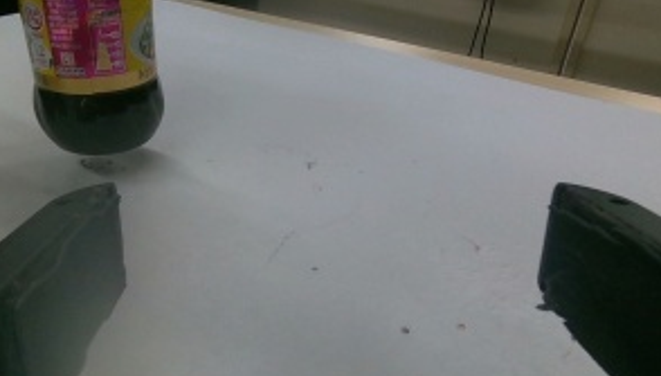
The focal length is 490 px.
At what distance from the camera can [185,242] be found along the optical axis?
0.220 meters

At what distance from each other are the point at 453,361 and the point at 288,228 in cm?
9.4

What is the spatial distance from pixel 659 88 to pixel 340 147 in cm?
141.0

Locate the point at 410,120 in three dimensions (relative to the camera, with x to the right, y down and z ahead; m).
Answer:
(0.055, -0.047, 0.347)

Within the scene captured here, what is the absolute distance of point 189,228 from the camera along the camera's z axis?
228 millimetres

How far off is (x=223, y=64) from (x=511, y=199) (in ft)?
0.886

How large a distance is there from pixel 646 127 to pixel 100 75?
0.359m

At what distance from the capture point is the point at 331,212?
0.247 m

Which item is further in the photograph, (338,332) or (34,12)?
(34,12)

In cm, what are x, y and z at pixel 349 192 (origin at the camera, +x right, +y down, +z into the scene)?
(1.0, 0.2, 26.4)

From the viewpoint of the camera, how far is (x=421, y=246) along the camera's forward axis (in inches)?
9.06

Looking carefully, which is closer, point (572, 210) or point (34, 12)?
point (572, 210)

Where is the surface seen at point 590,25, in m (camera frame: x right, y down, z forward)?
(0.704, -0.443, 1.379)

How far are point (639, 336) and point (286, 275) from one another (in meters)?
0.145

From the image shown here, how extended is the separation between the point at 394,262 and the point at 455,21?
1.438 meters

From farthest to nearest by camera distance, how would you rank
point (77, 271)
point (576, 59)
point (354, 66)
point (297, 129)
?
point (576, 59) → point (354, 66) → point (297, 129) → point (77, 271)

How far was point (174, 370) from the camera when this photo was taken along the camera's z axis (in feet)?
0.538

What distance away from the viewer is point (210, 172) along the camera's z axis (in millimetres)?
272

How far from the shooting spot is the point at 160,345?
17.1cm

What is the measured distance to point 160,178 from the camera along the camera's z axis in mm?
262

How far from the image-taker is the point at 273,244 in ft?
0.734

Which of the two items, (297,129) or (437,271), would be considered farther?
(297,129)

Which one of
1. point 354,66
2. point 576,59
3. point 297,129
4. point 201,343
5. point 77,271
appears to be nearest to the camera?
point 77,271
